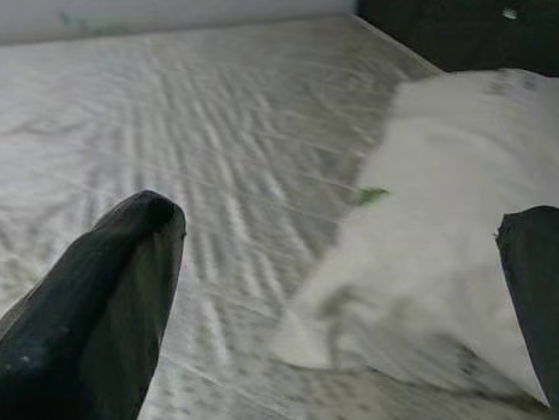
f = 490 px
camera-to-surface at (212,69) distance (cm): 115.6
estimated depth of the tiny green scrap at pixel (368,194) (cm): 55.0
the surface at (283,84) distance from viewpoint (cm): 108.1
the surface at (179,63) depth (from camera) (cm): 118.7
